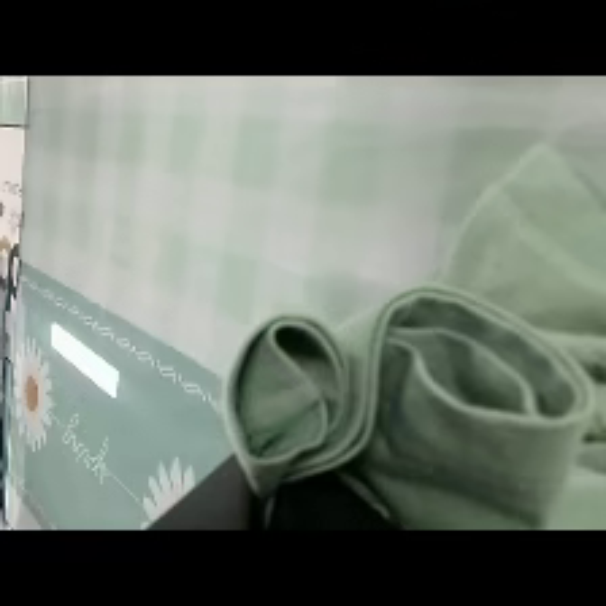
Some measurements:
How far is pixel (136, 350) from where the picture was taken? 48.8 cm
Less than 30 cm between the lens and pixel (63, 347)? No
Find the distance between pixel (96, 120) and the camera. 52.1 cm
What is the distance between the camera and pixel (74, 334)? 58.8 cm
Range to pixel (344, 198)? 30.3 cm
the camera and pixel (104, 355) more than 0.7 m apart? No
